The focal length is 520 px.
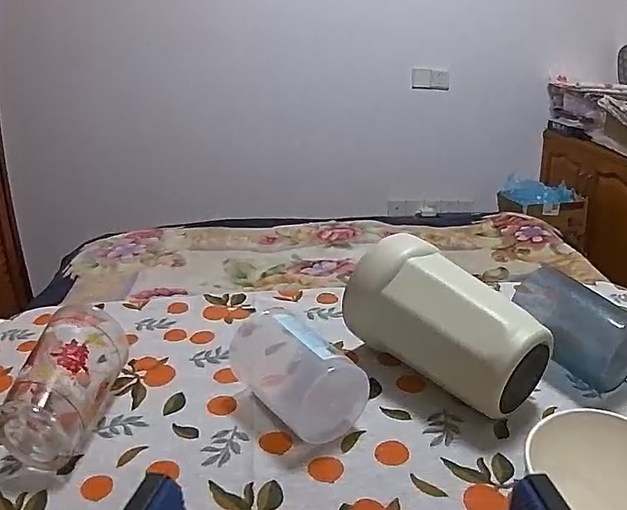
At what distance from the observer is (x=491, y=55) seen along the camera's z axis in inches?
83.79

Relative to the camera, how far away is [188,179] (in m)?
2.201

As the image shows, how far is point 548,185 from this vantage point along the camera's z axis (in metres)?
2.062

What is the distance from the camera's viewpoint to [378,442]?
0.297m

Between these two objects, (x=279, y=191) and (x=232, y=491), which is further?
(x=279, y=191)

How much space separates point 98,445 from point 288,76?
199.8 centimetres

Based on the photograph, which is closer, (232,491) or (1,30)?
(232,491)

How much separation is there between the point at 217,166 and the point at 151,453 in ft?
6.563

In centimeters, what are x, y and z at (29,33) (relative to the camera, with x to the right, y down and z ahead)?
(-121.3, -100.2, 185.0)

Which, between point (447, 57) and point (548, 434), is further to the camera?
point (447, 57)

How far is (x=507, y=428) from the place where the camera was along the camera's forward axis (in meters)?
0.305

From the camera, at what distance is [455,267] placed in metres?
0.352

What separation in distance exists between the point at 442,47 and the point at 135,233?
1.503 m

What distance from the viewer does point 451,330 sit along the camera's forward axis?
1.013 feet

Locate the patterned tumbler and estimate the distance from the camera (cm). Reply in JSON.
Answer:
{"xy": [60, 388], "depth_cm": 27.0}

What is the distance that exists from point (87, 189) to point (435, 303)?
2.148 m

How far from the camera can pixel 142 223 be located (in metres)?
2.241

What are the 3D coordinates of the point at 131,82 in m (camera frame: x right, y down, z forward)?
(-0.759, -0.746, 2.010)
